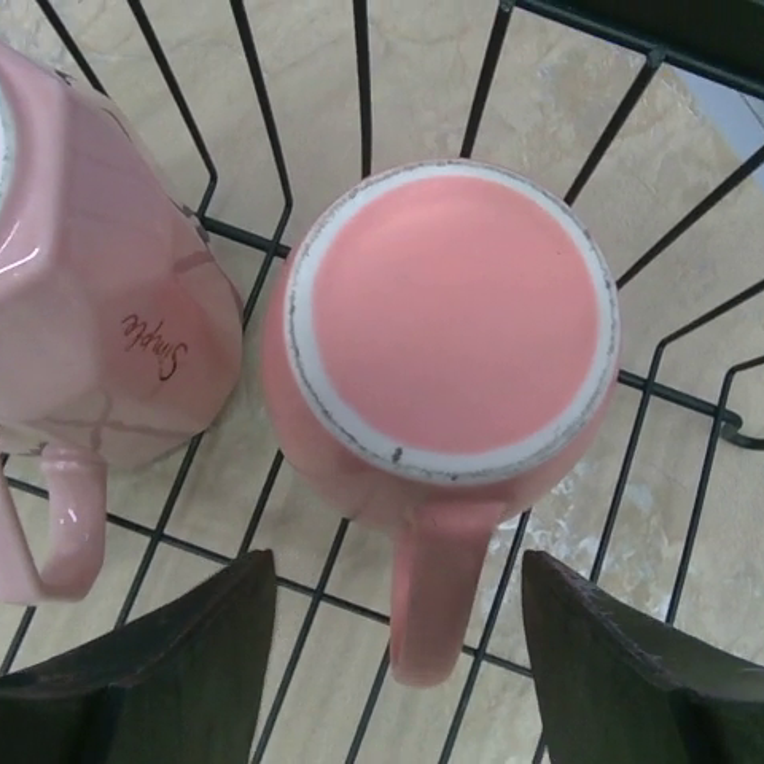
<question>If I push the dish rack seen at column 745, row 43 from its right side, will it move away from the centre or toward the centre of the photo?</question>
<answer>Toward the centre</answer>
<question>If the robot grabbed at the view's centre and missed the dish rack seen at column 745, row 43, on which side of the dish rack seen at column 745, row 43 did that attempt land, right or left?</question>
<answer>Left</answer>
